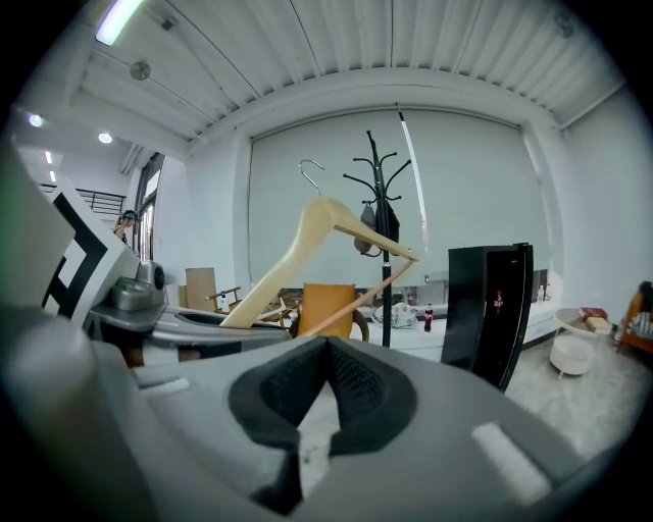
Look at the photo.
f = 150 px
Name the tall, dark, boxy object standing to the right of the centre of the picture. A black cabinet or mini fridge
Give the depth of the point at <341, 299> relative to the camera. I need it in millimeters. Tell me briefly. Roughly 1082 millimeters from the viewpoint.
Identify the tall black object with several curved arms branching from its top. It is a coat stand.
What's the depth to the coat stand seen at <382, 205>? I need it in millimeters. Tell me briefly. 813 millimeters.
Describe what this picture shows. A fisheye view from a gripper shows a wooden clothes hanger held up in a white room with a black coat stand, an orange-backed chair and a tall black cabinet-like unit in the background.
